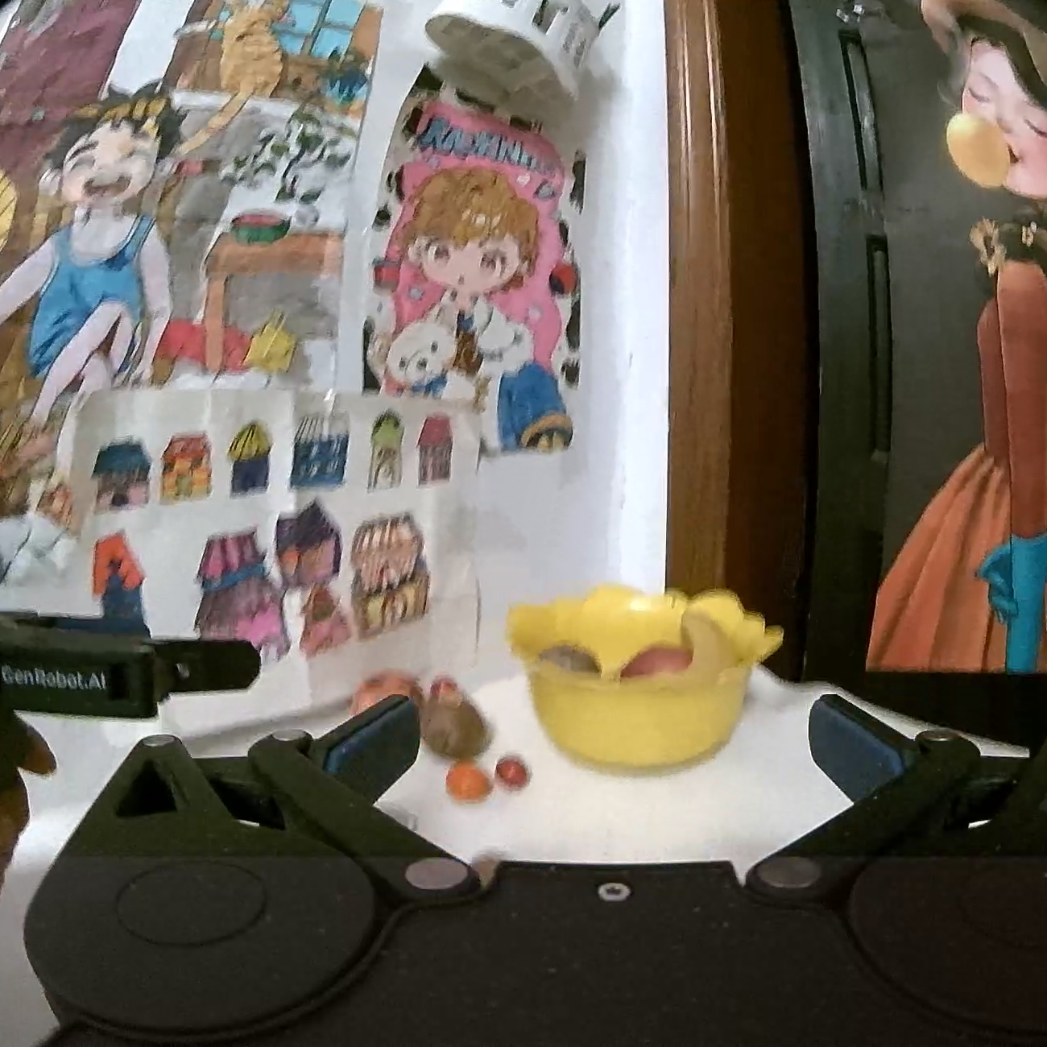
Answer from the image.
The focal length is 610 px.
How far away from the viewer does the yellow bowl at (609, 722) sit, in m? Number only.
0.415
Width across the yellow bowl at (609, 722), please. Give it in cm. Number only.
16.3
